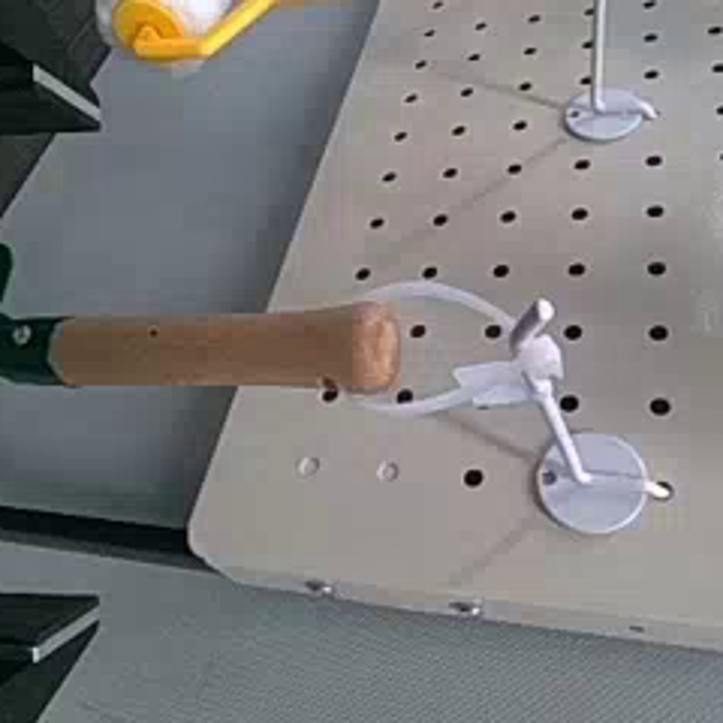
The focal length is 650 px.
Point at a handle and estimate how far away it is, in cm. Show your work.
Location: (329, 347)
Edges: (224, 314), (224, 384)
Size in the image = 384 - 314 = 70 px
Actual size ≈ 1.6 cm
Distance from the camera = focal length * actual size / size in the image = 650 * 1.6 / 70 = 14.9 cm
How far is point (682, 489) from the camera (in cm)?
19.5
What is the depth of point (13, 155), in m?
0.448
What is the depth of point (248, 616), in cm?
24.3
